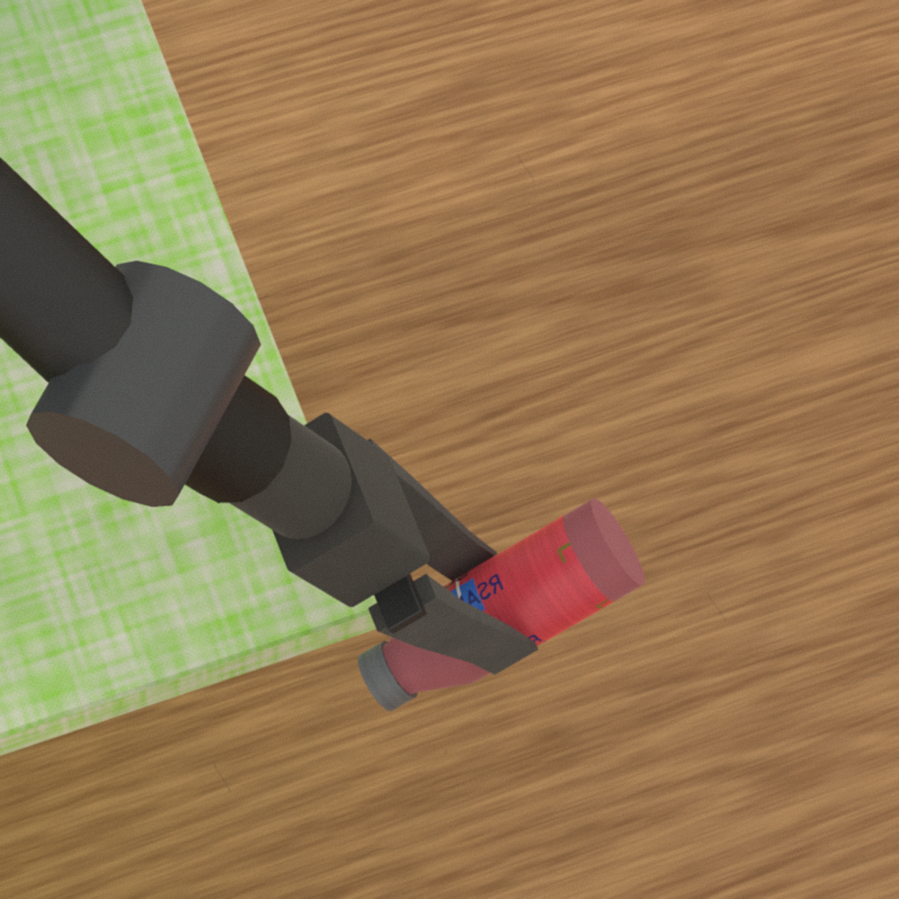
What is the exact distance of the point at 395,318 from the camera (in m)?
2.345

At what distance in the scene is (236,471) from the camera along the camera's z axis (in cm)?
116.7

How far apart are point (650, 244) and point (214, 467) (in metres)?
1.261

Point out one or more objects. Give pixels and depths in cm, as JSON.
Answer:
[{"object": "bottle", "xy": [520, 598], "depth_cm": 137.3}]

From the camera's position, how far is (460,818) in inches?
86.42

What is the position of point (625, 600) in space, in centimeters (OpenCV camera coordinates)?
(13.0, 11.1, 226.8)

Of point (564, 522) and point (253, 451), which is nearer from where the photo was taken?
point (253, 451)

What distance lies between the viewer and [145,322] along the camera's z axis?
3.661 feet

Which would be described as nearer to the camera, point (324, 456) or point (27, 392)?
point (324, 456)

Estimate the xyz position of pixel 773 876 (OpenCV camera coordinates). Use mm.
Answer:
(232, 306, 2193)

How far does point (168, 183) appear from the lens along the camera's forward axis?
1.581 m

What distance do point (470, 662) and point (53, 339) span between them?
1.066ft

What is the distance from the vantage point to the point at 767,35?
2465mm

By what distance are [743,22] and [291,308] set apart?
44.6 cm

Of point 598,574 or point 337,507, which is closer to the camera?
point 337,507

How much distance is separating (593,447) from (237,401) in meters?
1.177

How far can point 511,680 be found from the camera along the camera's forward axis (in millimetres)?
2238

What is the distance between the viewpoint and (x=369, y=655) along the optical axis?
1406mm
